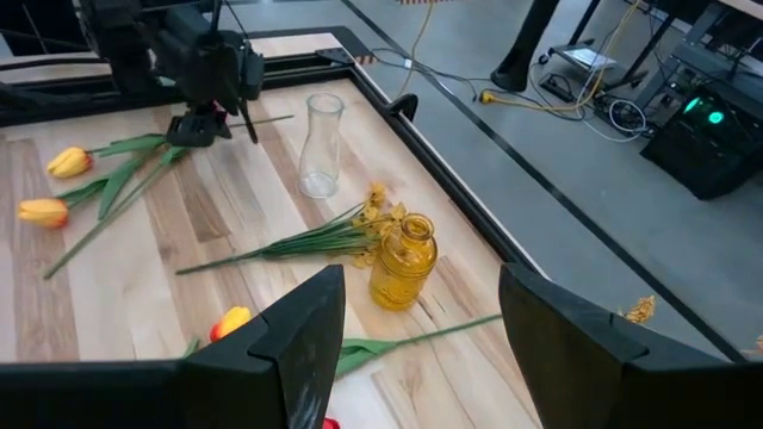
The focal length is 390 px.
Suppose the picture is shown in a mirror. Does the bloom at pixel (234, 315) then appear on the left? no
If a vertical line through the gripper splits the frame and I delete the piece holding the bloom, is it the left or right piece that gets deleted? left
